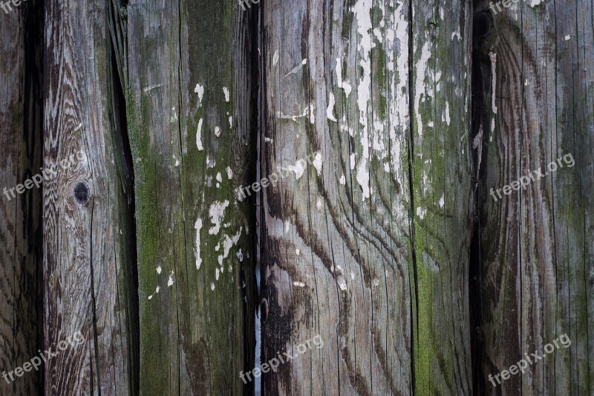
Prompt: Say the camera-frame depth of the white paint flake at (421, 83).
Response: Approximately 33.9cm.

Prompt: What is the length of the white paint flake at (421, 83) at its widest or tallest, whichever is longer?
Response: Looks like 6.5cm.

